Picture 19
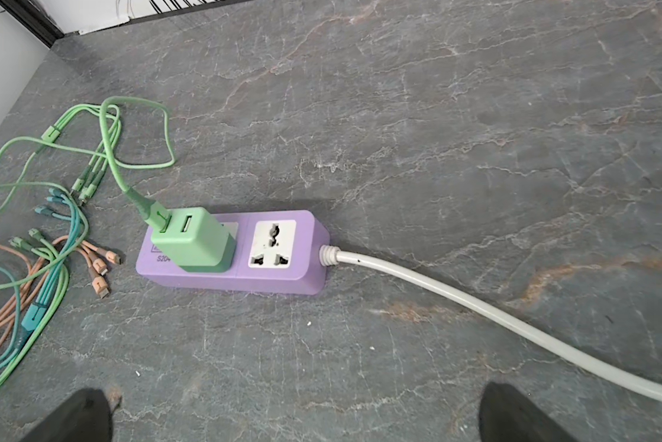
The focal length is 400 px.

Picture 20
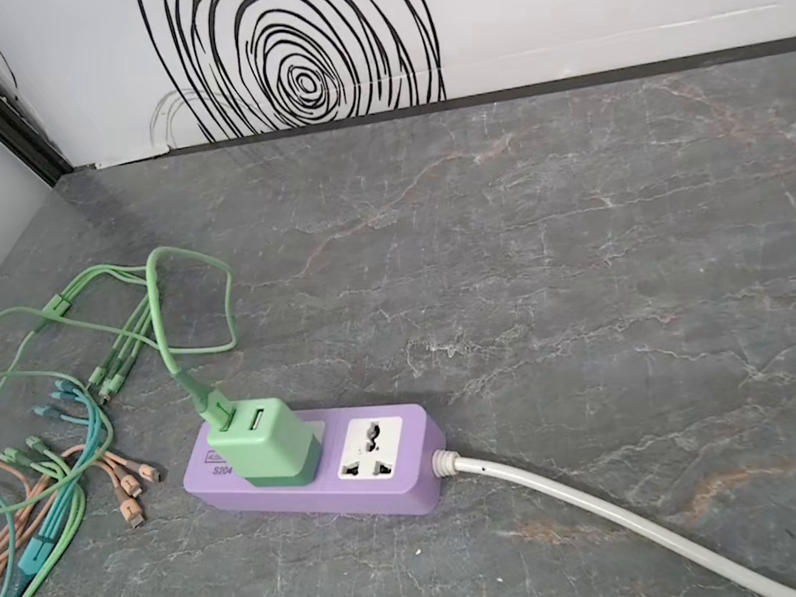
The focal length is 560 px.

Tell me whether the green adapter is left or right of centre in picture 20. left
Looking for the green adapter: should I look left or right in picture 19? left
